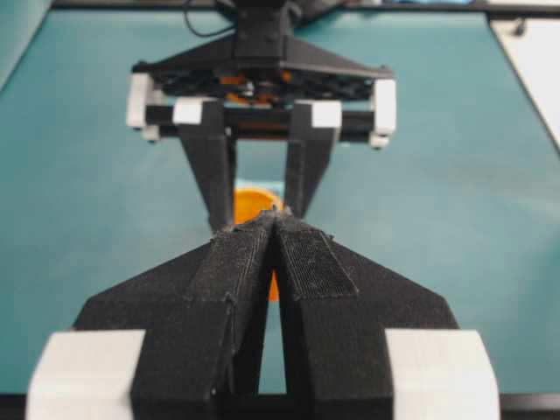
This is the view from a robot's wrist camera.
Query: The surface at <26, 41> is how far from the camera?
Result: 772 mm from the camera.
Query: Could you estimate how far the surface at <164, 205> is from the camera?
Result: The depth is 506 mm.
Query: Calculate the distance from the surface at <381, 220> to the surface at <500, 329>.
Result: Looks like 138 mm.
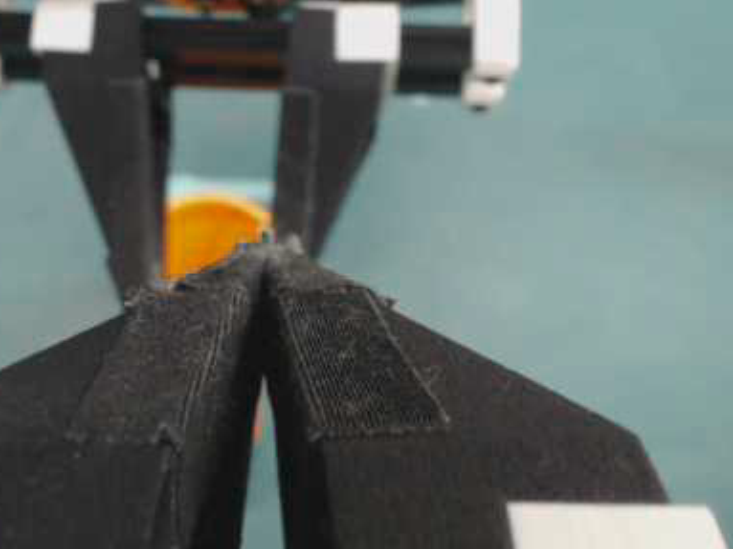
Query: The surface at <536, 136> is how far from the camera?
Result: 572 mm from the camera.
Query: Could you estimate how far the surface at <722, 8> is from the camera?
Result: The depth is 674 mm.
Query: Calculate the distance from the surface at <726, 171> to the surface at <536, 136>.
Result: Looks like 85 mm.
